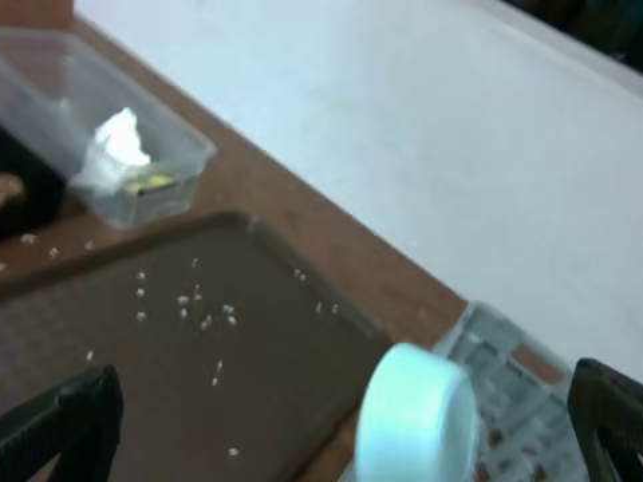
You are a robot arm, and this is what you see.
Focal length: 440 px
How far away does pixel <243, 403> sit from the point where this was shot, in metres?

about 0.405 m

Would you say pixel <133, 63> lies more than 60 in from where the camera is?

nope

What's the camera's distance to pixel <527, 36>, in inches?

about 20.6 in

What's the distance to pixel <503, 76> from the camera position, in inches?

about 21.7 in

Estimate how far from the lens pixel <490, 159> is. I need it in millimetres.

about 590 mm

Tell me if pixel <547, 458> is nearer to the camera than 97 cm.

yep

